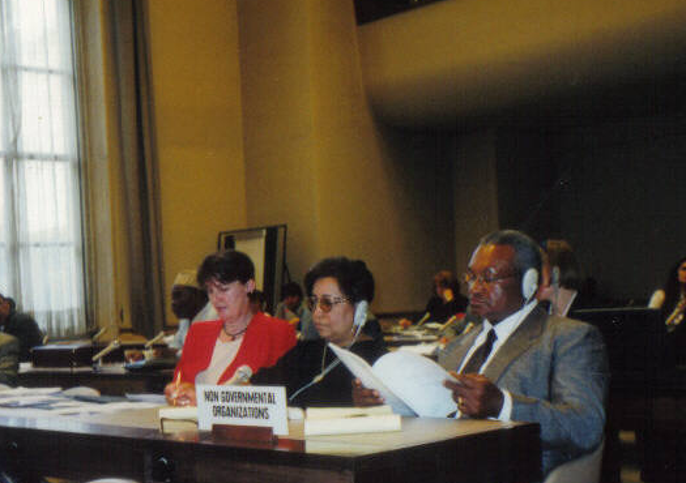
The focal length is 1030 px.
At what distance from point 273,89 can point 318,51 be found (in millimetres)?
695

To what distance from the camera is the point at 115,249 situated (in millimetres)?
10542

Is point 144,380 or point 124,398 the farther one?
point 144,380

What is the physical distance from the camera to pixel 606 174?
11095mm

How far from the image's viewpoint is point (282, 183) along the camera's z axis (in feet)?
36.0

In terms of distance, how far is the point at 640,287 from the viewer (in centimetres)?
1079

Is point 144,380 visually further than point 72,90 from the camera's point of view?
No

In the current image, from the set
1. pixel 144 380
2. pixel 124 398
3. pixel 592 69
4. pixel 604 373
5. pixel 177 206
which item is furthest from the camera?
pixel 177 206

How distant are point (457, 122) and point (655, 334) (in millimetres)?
7642

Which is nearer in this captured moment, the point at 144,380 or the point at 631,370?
the point at 631,370

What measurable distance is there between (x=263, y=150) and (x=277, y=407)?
9363 millimetres

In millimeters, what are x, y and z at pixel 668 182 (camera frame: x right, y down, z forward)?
(3343, -611, 10609)

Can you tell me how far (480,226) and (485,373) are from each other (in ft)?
29.8

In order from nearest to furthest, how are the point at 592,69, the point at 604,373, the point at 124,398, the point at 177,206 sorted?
the point at 604,373 → the point at 124,398 → the point at 592,69 → the point at 177,206

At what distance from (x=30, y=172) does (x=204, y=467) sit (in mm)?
8603

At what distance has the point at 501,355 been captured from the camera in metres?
2.47

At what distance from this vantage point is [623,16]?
866cm

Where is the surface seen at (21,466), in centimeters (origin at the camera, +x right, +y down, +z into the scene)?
(-77, 54, 246)

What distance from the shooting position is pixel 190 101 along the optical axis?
11.0 meters

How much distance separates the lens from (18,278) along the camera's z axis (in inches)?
388

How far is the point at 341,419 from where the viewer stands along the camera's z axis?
6.56 ft

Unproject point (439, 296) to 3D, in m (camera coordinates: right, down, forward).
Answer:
(0.90, 0.52, 9.58)

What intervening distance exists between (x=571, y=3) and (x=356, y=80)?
2.69 meters
